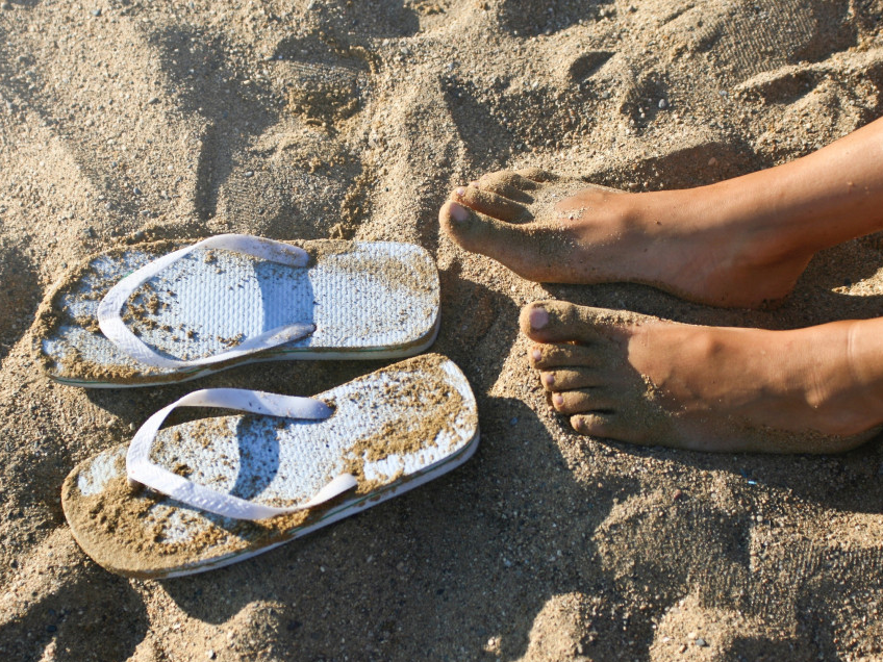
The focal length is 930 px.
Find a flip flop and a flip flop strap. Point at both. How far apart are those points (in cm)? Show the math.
Flip flop: at (266, 468), depth ≈ 57.7 cm
Flip flop strap: at (212, 495), depth ≈ 54.8 cm
Gap in the image plane ≈ 2.8 cm
Depth gap = 57.7 − 54.8 = 2.9 cm
Distance = √(gap in the image plane² + depth gap²) = √(2.8² + 2.9²) = 4.0 cm
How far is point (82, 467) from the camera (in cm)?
58.2
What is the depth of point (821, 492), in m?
0.56
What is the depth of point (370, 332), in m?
0.62
